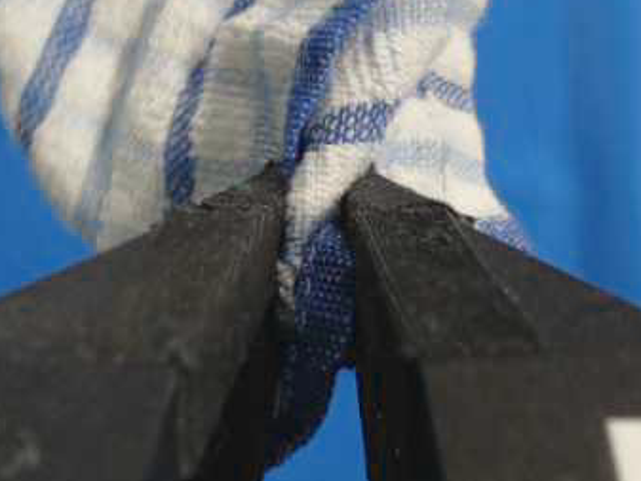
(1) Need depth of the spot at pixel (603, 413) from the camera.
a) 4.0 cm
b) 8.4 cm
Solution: b
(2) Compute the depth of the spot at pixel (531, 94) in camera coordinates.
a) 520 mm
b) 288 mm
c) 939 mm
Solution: a
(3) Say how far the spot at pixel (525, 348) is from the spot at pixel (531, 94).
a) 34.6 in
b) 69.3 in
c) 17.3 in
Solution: c
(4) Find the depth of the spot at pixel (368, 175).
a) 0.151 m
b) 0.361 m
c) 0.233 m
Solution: a
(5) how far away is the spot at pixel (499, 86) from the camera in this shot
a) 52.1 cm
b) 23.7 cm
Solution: a
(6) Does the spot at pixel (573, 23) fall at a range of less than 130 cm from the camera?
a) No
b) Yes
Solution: b
